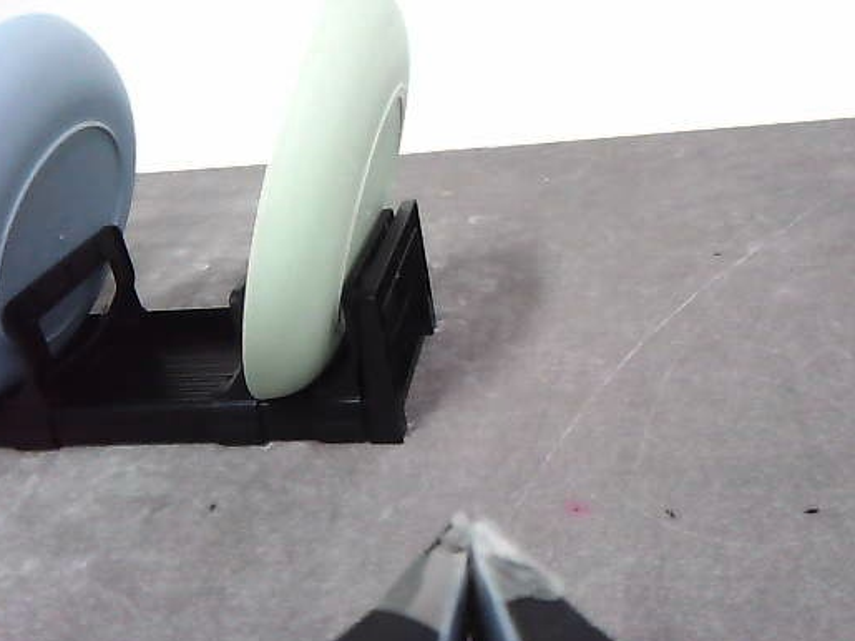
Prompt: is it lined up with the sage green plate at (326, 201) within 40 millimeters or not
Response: no

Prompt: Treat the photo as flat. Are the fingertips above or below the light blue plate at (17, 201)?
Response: below

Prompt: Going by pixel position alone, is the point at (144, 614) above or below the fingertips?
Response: below

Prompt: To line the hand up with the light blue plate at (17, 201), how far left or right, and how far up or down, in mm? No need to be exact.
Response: left by 191 millimeters / up by 34 millimeters

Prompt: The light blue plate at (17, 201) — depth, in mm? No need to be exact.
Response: 318 millimeters

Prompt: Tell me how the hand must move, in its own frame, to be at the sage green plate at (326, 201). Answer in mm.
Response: left by 52 millimeters / up by 40 millimeters / forward by 163 millimeters

